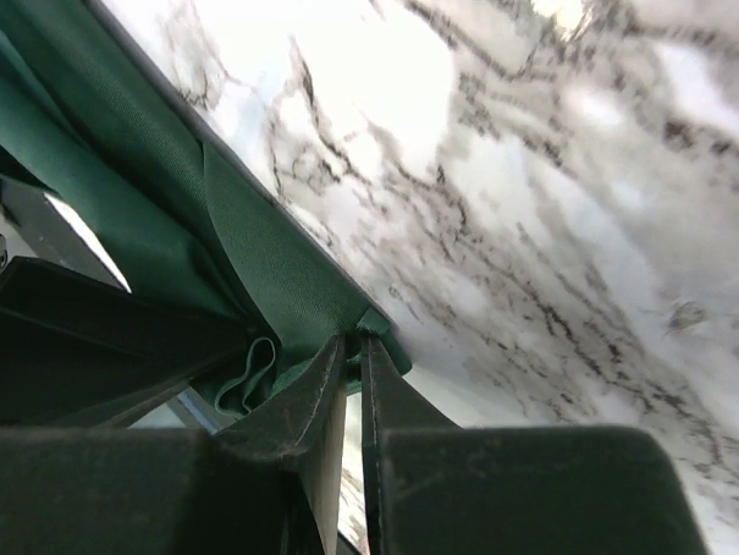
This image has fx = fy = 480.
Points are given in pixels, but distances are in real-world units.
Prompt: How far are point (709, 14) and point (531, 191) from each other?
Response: approximately 37 mm

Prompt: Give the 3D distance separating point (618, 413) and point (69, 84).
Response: approximately 200 mm

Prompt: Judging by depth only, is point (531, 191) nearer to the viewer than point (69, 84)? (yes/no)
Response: yes

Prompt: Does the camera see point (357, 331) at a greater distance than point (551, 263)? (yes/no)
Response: yes

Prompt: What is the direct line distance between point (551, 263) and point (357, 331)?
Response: approximately 70 mm

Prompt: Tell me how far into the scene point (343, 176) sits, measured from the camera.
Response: approximately 121 mm

